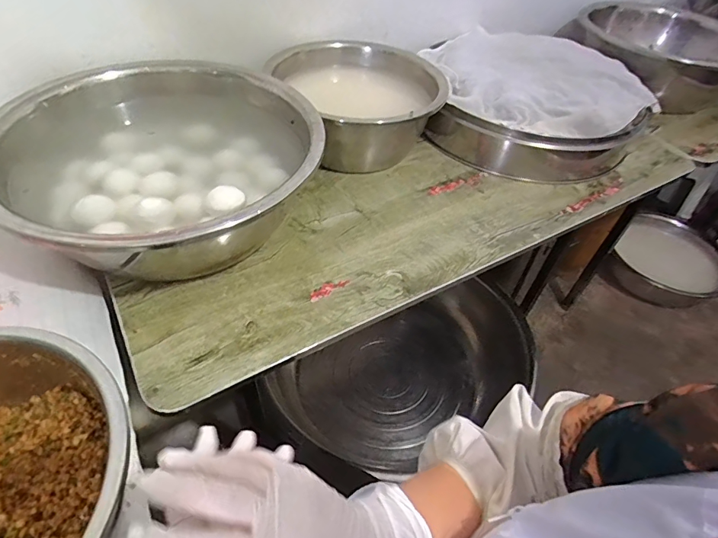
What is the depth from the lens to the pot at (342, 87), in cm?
84.9
